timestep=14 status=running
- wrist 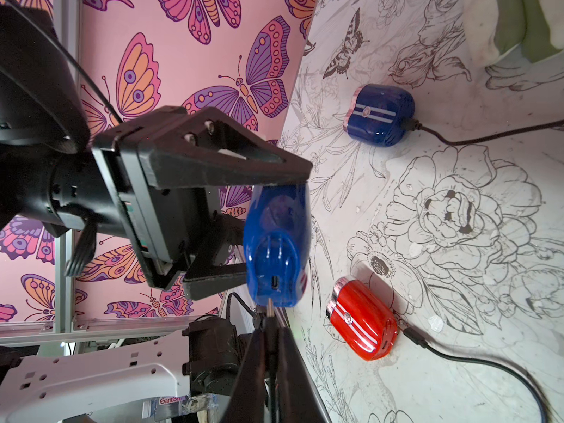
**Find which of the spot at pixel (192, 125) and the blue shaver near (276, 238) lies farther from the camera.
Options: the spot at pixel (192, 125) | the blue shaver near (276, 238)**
the spot at pixel (192, 125)

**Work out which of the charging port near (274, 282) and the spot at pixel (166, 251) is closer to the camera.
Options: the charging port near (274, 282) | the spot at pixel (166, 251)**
the charging port near (274, 282)

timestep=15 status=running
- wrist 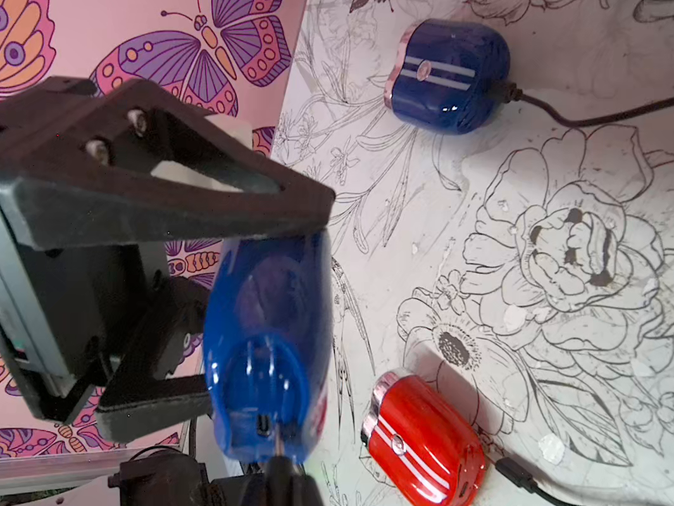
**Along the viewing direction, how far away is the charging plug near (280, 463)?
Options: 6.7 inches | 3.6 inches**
3.6 inches

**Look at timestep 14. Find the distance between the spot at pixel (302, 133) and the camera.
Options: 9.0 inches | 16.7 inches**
16.7 inches

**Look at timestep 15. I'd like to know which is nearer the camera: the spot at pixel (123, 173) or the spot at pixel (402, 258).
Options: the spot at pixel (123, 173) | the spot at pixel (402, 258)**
the spot at pixel (123, 173)

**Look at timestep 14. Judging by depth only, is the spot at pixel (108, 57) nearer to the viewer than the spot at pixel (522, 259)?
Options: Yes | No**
No

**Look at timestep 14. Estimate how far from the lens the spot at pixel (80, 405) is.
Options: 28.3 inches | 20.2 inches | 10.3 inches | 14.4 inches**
10.3 inches

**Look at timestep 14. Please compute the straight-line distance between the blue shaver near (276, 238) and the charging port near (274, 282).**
0.8 inches

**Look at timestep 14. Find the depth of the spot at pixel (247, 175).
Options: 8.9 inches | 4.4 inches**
4.4 inches

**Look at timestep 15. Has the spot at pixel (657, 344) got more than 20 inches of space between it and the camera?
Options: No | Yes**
No

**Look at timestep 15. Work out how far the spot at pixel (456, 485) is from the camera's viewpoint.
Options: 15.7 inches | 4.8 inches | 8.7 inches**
8.7 inches

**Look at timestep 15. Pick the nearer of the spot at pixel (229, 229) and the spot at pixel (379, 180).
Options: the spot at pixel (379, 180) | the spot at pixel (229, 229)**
the spot at pixel (229, 229)

